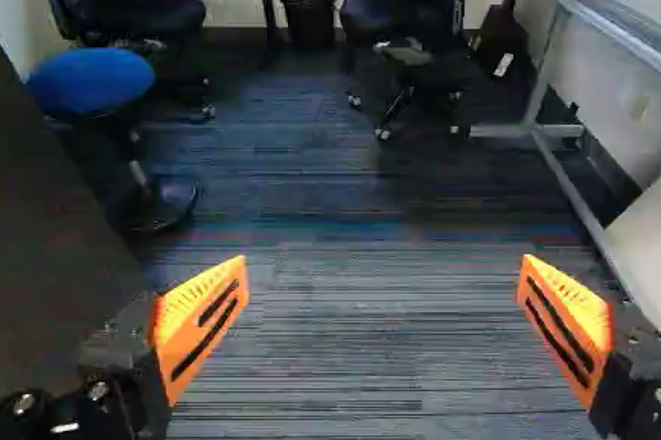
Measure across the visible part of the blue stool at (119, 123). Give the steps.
True span ≈ 59.8 cm
Opposite edges: (72, 52), (182, 218)
Span in pixels = √((182 − 72)² + (218 − 52)²) = 199 px
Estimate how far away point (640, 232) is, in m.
1.145
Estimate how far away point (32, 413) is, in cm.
9.7
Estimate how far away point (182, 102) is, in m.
2.040
